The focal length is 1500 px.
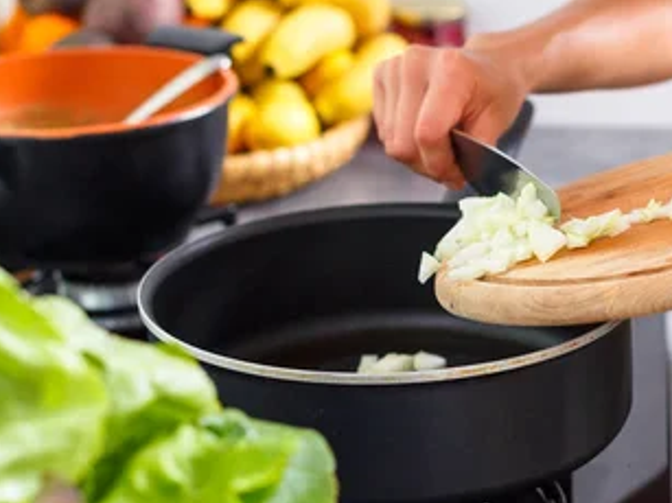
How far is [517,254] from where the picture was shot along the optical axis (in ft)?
2.91

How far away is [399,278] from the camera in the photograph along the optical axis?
3.75ft

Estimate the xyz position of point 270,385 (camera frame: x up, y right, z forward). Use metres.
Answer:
(-0.07, -0.03, 0.79)

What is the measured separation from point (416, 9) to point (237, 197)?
1.26 feet

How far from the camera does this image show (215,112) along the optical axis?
1259mm

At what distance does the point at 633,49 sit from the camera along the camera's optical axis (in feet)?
4.27

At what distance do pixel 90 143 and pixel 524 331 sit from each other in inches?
14.4

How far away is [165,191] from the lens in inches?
48.9

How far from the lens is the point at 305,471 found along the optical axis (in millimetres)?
587

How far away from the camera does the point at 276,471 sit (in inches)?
22.4

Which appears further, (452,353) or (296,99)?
(296,99)

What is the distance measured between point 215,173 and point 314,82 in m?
0.40

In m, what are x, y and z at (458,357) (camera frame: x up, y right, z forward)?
(-0.08, 0.09, 1.14)

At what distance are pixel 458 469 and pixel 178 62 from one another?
0.71m

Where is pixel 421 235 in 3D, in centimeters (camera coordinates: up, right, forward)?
(1, 6, 111)

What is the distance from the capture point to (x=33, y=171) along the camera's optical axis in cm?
118

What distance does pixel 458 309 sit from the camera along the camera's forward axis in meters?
0.87

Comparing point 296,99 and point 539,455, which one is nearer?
point 539,455

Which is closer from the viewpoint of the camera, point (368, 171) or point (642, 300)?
point (642, 300)

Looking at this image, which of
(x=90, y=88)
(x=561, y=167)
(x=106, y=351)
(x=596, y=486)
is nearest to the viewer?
(x=106, y=351)

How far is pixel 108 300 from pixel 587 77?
46cm

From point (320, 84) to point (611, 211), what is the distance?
756 mm

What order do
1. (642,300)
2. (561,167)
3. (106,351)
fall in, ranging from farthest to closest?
(561,167)
(642,300)
(106,351)
